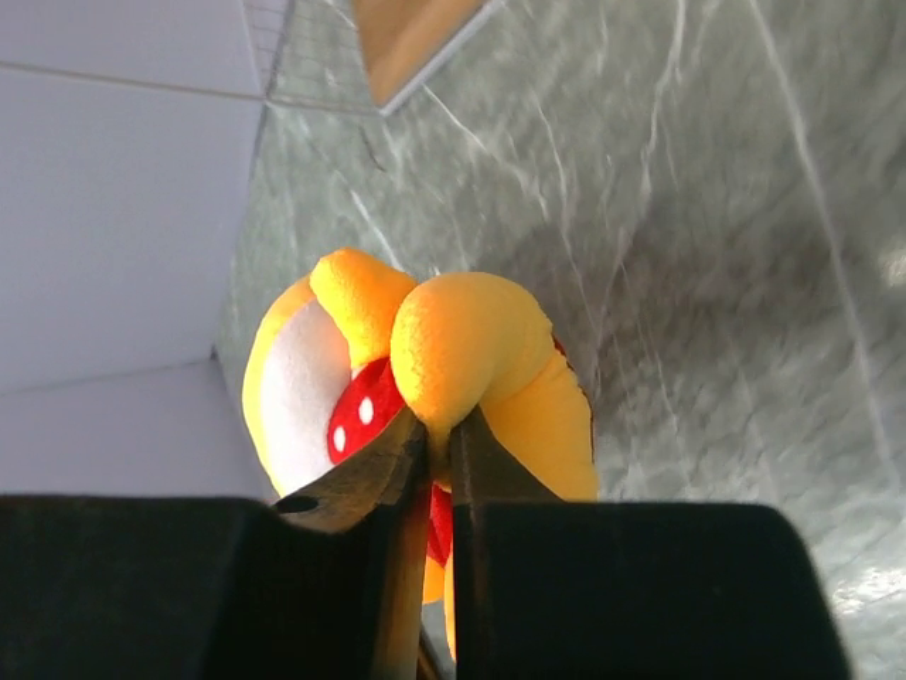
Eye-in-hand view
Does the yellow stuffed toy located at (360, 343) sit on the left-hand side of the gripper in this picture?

yes

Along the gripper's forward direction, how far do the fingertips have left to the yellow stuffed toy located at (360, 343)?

The remaining forward travel before the fingers are even with the yellow stuffed toy located at (360, 343) is 0.034 metres.

